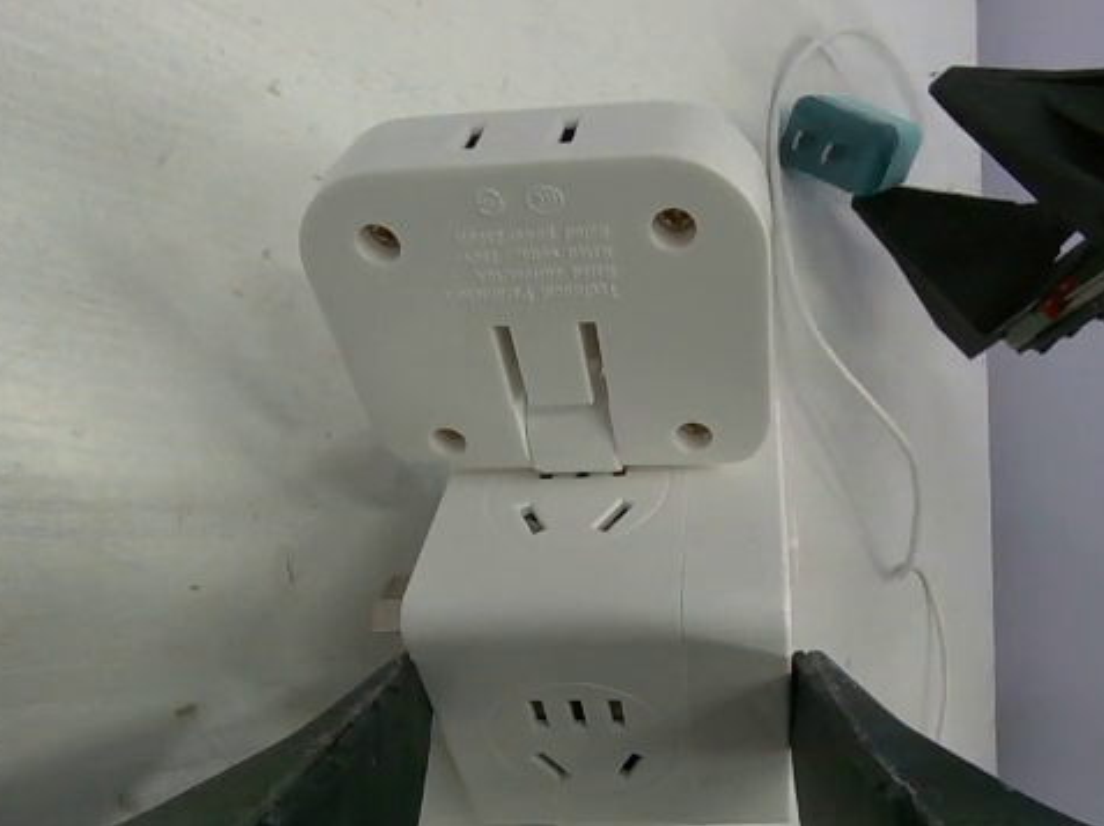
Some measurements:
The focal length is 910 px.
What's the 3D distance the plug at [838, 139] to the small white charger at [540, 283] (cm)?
27.5 centimeters or so.
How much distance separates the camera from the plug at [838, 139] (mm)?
351 millimeters.
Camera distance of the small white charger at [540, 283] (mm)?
The small white charger at [540, 283] sits about 118 millimeters away.
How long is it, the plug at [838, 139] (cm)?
It's 5.3 centimeters long.
